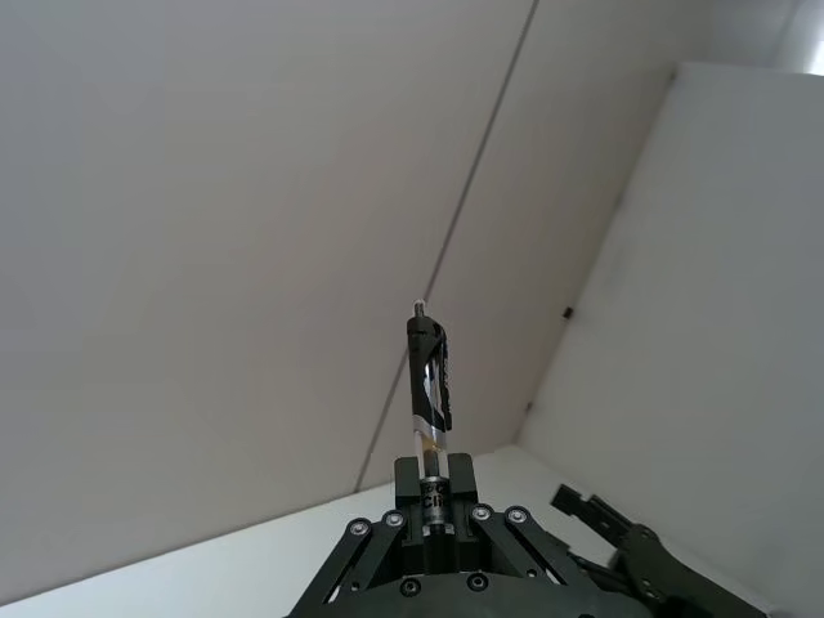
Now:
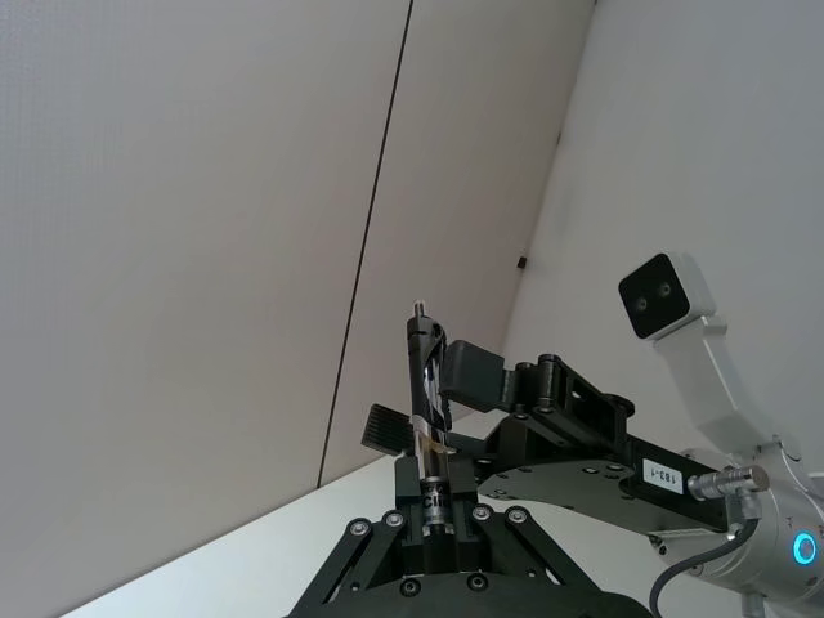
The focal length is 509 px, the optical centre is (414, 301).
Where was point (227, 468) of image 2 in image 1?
[287, 460]
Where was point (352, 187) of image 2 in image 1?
[432, 228]
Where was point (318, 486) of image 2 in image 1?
[356, 491]
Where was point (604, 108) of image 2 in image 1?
[666, 180]
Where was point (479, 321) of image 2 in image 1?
[520, 362]
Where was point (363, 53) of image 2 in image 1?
[461, 116]
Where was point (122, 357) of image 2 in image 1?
[230, 350]
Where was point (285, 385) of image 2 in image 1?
[346, 395]
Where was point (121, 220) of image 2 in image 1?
[252, 238]
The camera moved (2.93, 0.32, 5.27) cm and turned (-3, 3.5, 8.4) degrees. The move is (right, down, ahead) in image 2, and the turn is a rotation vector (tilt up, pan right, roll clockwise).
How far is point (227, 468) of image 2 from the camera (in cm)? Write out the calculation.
Match in image 1: (287, 460)
Lens distortion: small
Corrected for the turn = (287, 460) rotated by (3, -3.5, -8.4) degrees = (279, 453)
Shift in x = 279 - 227 = 52 px
Pixels from centre = 279 - 414 = -135 px
Depth = (focal length * move right - pixels from centre * move ahead) / shift = (509 * 2.93 - (-135) * 5.27) / 52 = (1491.37 - (-711.45)) / 52 = 2202.82 / 52 = 42.4 cm
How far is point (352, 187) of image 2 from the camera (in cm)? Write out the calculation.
Match in image 1: (432, 228)
Lens distortion: small
Corrected for the turn = (432, 228) rotated by (3, -3.5, -8.4) degrees = (388, 201)
Shift in x = 388 - 352 = 36 px
Pixels from centre = 388 - 414 = -26 px
Depth = (focal length * move right - pixels from centre * move ahead) / shift = (509 * 2.93 - (-26) * 5.27) / 36 = (1491.37 - (-137.02)) / 36 = 1628.39 / 36 = 45.2 cm
